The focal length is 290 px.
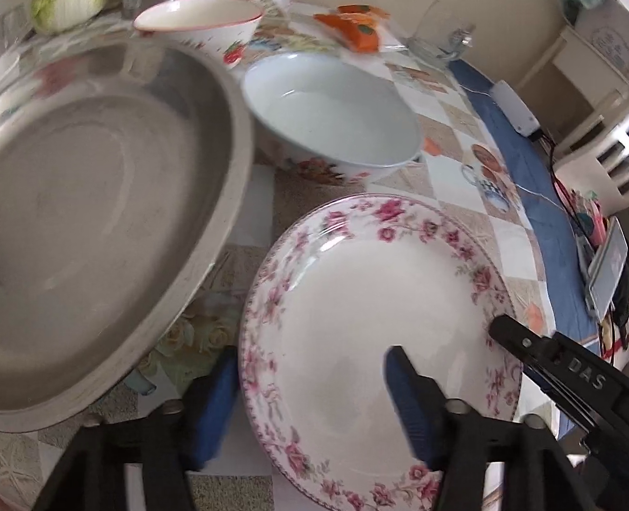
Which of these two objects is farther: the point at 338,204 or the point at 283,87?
the point at 283,87

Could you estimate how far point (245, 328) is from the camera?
10.6 centimetres

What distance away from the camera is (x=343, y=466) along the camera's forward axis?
0.11 metres

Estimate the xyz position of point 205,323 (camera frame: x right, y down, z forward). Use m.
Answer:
(-0.055, 0.033, 0.133)

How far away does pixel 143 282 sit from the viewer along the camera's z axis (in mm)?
106

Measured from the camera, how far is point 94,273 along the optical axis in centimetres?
9.9

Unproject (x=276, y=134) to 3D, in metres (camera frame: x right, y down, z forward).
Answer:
(-0.018, -0.057, 0.125)

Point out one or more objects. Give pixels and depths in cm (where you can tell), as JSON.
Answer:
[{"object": "smaller floral bowl", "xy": [200, 16]}, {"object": "floral-rimmed white plate", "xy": [372, 335], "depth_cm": 15.1}, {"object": "steel plate", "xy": [70, 223], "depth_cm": 10.5}, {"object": "white bowl", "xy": [331, 111], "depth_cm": 19.4}]

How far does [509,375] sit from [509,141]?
372mm

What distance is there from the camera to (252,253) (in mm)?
156

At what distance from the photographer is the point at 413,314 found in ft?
0.54

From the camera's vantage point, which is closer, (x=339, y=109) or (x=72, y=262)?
(x=72, y=262)

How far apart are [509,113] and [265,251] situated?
0.53 m

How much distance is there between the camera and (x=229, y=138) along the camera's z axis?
11.3cm

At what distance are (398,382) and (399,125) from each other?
0.16 m

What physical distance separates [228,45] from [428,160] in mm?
202

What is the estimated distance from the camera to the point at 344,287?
0.516 feet

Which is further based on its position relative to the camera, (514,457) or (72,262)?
(72,262)
